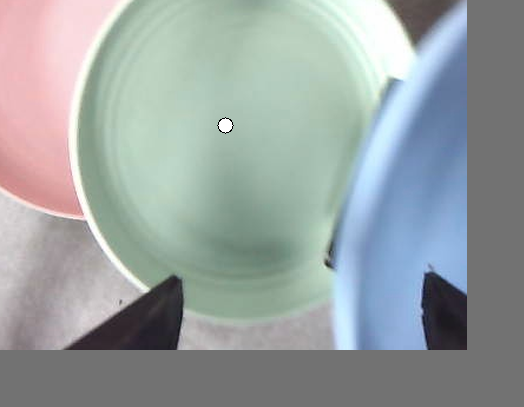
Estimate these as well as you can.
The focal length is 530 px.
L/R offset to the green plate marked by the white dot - left 4.1 centimetres
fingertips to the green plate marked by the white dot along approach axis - 17.7 centimetres
